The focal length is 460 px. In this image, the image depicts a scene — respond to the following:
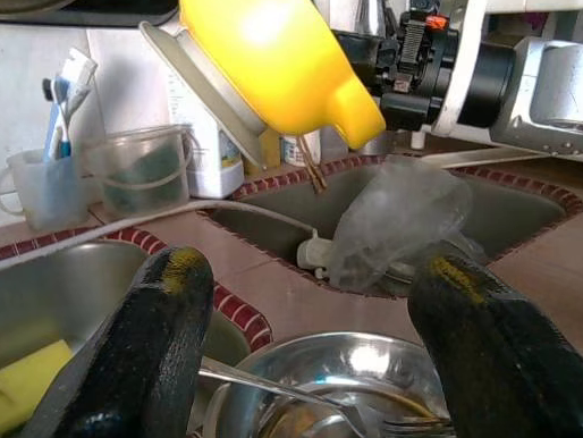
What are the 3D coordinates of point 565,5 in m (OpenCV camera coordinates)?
(0.343, -0.268, 0.588)

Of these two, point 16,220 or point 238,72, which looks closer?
point 238,72

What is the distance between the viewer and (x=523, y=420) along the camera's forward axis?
62 mm

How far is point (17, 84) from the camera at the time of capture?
0.492 m

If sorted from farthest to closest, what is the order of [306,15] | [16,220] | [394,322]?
[16,220] > [394,322] > [306,15]

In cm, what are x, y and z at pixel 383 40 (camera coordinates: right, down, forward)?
(5.4, -10.5, 27.3)

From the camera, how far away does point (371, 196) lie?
2.379ft

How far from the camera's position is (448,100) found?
26.3cm

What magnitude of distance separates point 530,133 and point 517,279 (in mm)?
185

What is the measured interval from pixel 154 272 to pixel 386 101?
22.0 centimetres

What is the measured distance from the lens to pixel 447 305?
87 millimetres

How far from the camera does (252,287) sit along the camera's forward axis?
38.9 centimetres

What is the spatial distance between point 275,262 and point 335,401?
184mm

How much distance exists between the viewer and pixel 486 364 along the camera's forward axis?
7.1cm

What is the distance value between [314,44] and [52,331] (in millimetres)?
448

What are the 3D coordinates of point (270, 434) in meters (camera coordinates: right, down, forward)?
(-0.012, 0.117, 0.241)

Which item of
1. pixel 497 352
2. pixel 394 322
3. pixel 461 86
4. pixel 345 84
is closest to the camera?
pixel 497 352

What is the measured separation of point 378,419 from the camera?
0.254m

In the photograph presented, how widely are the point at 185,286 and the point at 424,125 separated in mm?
235

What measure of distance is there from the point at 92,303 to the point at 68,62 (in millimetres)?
258

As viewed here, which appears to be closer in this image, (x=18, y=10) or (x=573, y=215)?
(x=18, y=10)

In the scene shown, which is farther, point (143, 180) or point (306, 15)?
point (143, 180)

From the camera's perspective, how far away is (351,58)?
27.4cm
